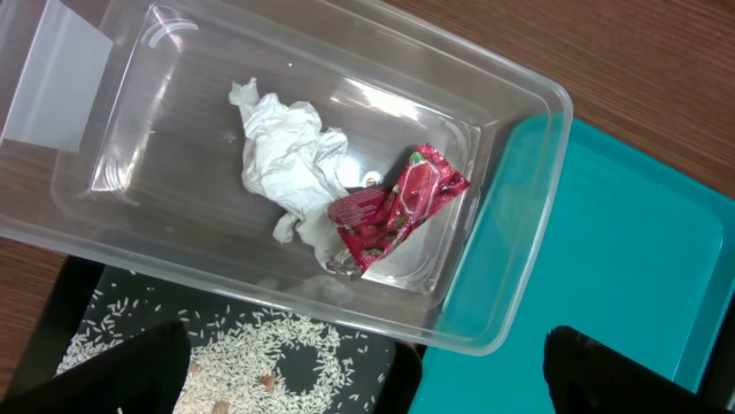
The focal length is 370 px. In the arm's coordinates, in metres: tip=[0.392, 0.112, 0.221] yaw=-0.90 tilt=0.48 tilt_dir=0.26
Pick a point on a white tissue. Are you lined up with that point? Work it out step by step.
White tissue: pixel (292, 154)
Going straight down, the gripper lands at: (314, 246)
Gap right in the picture ~ -0.018 m
Gap up in the picture ~ 0.067 m
Picture right, in the arm's axes = (cos(yaw), sin(yaw)) = (cos(-0.90), sin(-0.90)) = (0.622, -0.783)
Picture up, in the arm's axes = (-sin(yaw), cos(yaw)) = (0.783, 0.622)
Move = gap right * picture right + gap up * picture up = -0.018 * (0.622, -0.783) + 0.067 * (0.783, 0.622) = (0.041, 0.056) m
Target = tip + move = (0.392, 0.112) + (0.041, 0.056) = (0.433, 0.168) m
Length of the move = sqrt(0.041**2 + 0.056**2) = 0.069 m
Lined up (within 0.02 m)? 0.069 >= 0.02, so no
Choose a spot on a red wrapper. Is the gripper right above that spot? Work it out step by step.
Red wrapper: pixel (379, 214)
Going straight down, the gripper lands at: (314, 246)
Gap right in the picture ~ 0.048 m
Gap up in the picture ~ 0.025 m
Picture right, in the arm's axes = (cos(yaw), sin(yaw)) = (cos(-0.90), sin(-0.90)) = (0.622, -0.783)
Picture up, in the arm's axes = (-sin(yaw), cos(yaw)) = (0.783, 0.622)
Move = gap right * picture right + gap up * picture up = 0.048 * (0.622, -0.783) + 0.025 * (0.783, 0.622) = (0.049, -0.022) m
Target = tip + move = (0.392, 0.112) + (0.049, -0.022) = (0.441, 0.090) m
Length of the move = sqrt(0.049**2 + (-0.022)**2) = 0.054 m
Lined up (within 0.02 m)? 0.054 >= 0.02, so no
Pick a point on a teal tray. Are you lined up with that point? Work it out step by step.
Teal tray: pixel (632, 281)
Going straight down, the gripper lands at: (314, 246)
Gap right in the picture ~ 0.329 m
Gap up in the picture ~ -0.044 m
Picture right, in the arm's axes = (cos(yaw), sin(yaw)) = (cos(-0.90), sin(-0.90)) = (0.622, -0.783)
Picture up, in the arm's axes = (-sin(yaw), cos(yaw)) = (0.783, 0.622)
Move = gap right * picture right + gap up * picture up = 0.329 * (0.622, -0.783) + (-0.044) * (0.783, 0.622) = (0.170, -0.285) m
Target = tip + move = (0.392, 0.112) + (0.170, -0.285) = (0.562, -0.173) m
Length of the move = sqrt(0.170**2 + (-0.285)**2) = 0.332 m
Lined up (within 0.02 m)? 0.332 >= 0.02, so no
